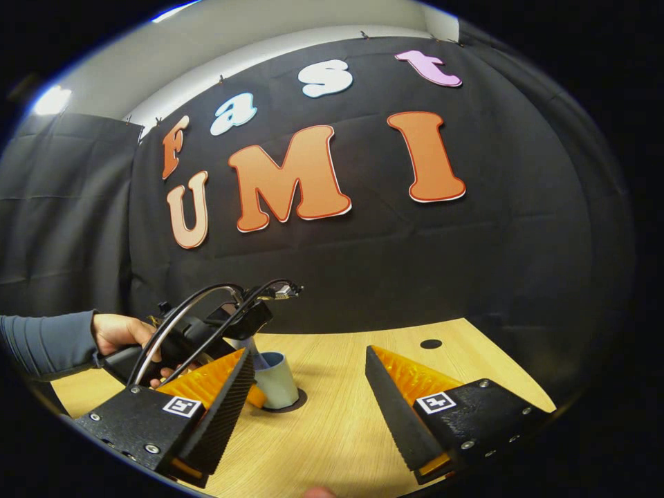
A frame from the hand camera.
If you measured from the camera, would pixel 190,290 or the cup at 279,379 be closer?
The cup at 279,379.

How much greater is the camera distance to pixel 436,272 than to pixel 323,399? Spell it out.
Ten inches.

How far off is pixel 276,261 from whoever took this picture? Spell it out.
Twenty-five inches.

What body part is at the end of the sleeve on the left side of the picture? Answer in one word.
Hand

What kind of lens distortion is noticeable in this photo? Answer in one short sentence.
The photo has a strong fisheye distortion, with a curved view and dark corners.

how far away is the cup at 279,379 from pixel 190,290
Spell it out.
Twenty-nine inches.

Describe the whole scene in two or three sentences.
A wide-angle view shows a gripper with two black and orange jaws above a light wooden table, with a pale cup near the left jaw. On the left, a person's hand holds a black device with cables. Behind the table, a black cloth backdrop displays colourful letters reading "Fast UMI".

